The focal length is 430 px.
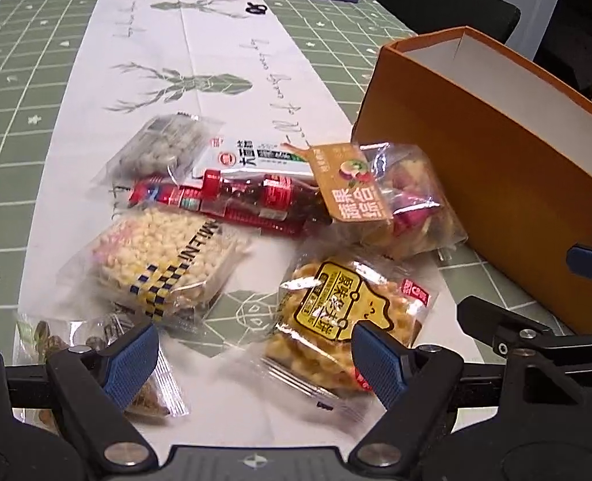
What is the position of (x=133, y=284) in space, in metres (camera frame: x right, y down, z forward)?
(-0.084, 0.024, 0.212)

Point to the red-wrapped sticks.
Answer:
[234,201]

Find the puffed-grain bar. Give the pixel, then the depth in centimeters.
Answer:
(160, 263), 22.9 centimeters

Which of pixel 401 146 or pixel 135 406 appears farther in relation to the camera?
pixel 401 146

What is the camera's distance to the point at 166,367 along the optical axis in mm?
217

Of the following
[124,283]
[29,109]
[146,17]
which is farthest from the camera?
[146,17]

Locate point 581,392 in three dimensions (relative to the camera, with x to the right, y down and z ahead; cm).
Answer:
(6.1, 3.2, 7.3)

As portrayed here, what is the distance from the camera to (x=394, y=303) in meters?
0.24

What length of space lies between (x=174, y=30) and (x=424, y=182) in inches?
16.62

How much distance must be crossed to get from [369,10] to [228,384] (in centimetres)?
76.8

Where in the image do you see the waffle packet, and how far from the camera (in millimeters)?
(337, 325), 226 millimeters

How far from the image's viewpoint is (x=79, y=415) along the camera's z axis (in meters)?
0.07

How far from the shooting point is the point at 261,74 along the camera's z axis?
0.46 metres

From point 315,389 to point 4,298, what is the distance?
19.2 cm

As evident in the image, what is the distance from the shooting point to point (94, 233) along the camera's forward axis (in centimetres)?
26.6

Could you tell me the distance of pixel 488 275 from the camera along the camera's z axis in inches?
12.58

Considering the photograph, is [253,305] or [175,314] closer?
[175,314]

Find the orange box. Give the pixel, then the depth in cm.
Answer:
(500, 165), 28.4 cm

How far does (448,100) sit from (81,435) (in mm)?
302

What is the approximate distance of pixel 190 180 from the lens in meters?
0.30

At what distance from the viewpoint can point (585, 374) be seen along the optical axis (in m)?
0.11
